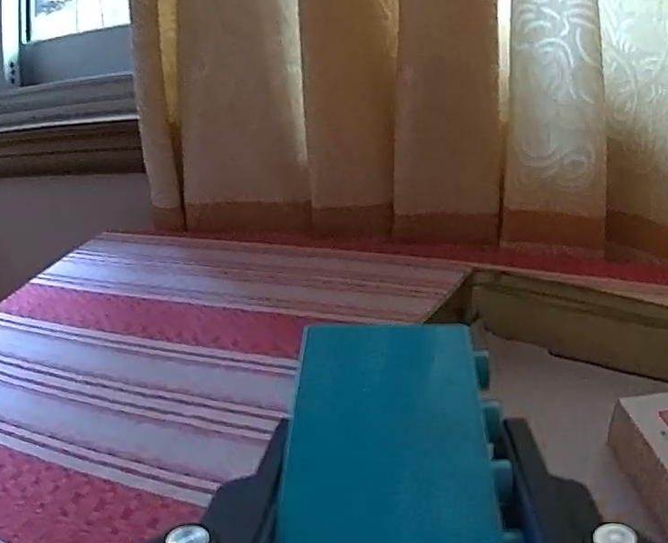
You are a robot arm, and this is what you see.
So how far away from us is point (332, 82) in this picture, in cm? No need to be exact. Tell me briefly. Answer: The distance from the camera to point (332, 82) is 43 centimeters.
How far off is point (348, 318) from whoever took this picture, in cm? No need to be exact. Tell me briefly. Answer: In this image, the depth of point (348, 318) is roughly 36 centimeters.
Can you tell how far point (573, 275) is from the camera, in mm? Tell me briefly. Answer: Seen from the camera, point (573, 275) lies at a depth of 422 millimeters.
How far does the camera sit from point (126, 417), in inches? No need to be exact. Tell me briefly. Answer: The camera is separated from point (126, 417) by 11 inches.
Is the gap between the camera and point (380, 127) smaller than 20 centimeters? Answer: no
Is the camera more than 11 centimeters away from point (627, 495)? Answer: yes
